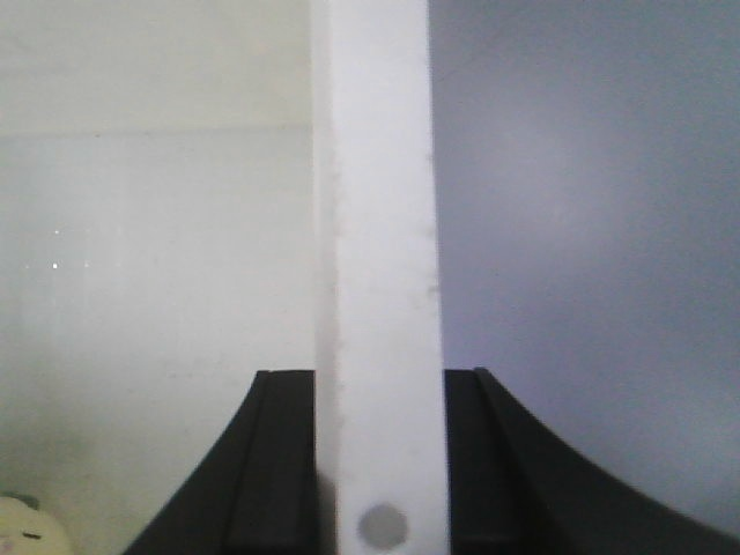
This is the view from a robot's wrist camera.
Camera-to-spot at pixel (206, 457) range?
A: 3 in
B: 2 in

A: 3 in

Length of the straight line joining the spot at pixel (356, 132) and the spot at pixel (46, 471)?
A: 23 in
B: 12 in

B: 12 in

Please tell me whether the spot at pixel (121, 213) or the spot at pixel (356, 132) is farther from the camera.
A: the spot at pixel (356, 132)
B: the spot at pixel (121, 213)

B: the spot at pixel (121, 213)

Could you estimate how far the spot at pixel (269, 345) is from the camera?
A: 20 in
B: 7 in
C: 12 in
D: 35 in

C: 12 in

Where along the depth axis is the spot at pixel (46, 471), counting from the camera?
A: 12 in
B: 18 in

A: 12 in

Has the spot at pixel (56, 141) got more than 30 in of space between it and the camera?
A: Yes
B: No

B: No

